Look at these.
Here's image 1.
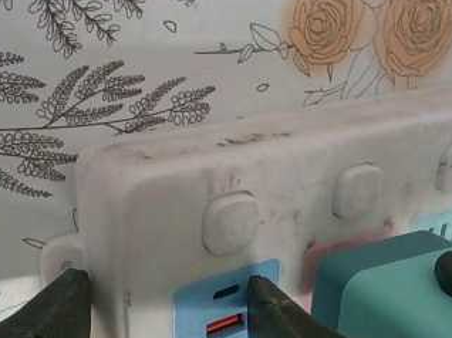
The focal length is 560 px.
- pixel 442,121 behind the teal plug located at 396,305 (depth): 0.045 m.
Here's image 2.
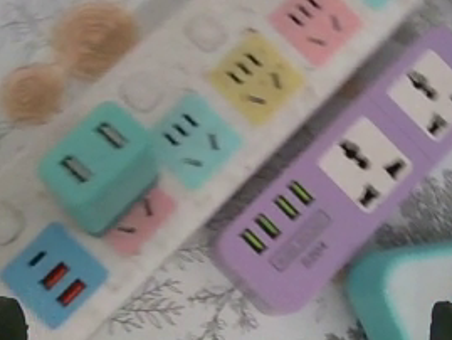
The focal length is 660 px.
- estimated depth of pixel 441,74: 0.323 m.
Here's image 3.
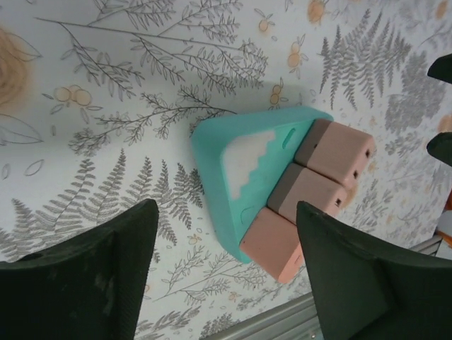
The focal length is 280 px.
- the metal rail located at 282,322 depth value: 0.379 m.
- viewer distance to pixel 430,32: 0.342 m.
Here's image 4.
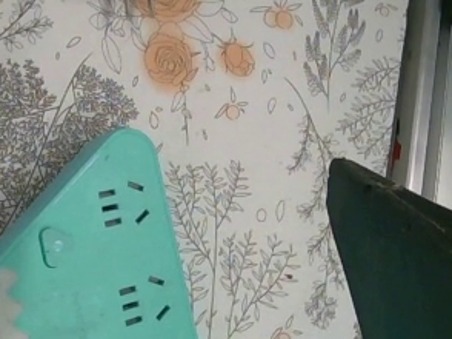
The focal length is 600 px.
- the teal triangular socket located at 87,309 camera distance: 0.251 m.
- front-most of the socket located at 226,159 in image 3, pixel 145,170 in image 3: The socket located at 226,159 in image 3.
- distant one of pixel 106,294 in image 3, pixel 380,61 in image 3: Pixel 380,61 in image 3.
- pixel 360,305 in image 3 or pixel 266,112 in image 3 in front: Pixel 360,305 in image 3.
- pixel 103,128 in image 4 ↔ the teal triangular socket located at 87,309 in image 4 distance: 0.091 m.
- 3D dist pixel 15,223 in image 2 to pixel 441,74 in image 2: 0.209 m.
